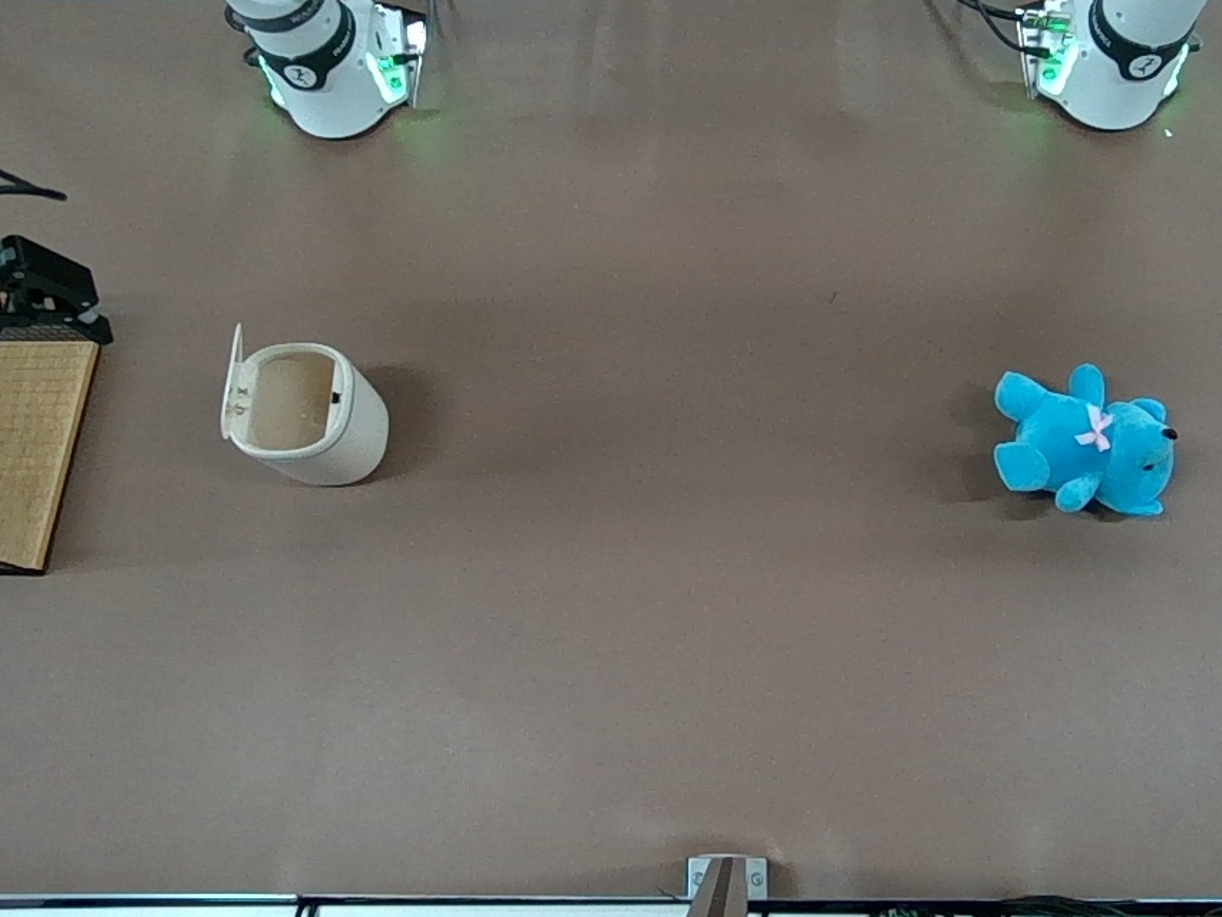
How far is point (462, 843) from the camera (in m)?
0.978
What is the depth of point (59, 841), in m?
0.985
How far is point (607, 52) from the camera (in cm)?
133.0
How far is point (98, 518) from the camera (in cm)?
110.8
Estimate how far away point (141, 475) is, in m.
1.128
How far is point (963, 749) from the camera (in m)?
1.002
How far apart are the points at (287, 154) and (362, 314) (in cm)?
28.0
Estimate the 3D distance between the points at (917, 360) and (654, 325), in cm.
32.8
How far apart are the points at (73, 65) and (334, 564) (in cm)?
86.2
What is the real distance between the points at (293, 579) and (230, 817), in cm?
25.3
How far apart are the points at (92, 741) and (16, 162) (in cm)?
80.0
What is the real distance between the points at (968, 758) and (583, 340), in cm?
65.6
